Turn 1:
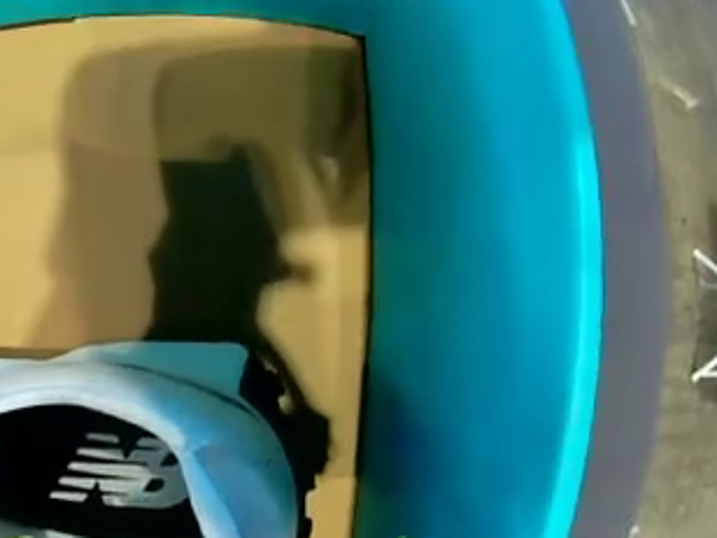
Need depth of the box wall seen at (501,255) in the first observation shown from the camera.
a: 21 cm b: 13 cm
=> b
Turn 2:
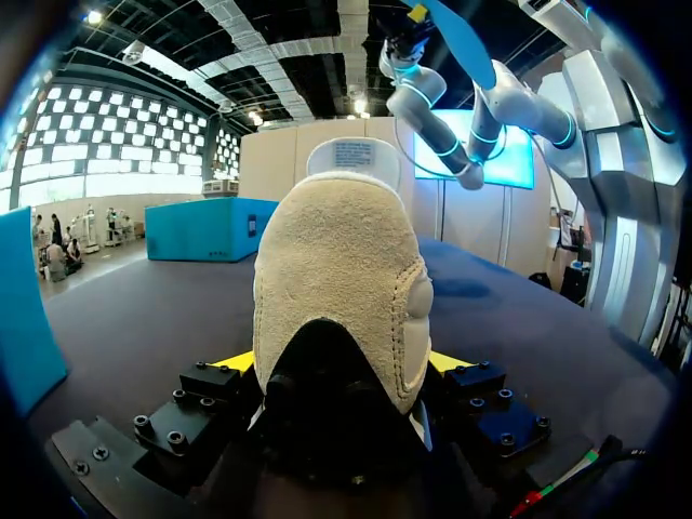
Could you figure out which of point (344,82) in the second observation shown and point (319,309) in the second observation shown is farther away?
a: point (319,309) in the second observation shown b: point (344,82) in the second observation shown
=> b
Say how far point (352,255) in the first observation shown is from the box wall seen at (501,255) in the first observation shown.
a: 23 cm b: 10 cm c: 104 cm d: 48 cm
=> b
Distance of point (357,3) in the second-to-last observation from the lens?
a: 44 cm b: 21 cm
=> b
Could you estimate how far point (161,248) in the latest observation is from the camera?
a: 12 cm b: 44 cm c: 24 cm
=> b
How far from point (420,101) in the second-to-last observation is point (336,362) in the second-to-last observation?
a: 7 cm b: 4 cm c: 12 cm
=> c
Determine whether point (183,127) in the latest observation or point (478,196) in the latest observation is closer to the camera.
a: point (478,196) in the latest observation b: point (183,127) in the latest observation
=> a
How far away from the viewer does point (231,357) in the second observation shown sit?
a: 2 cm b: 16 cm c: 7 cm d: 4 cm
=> b
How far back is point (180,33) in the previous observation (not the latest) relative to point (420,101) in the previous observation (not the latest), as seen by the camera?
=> 3 cm
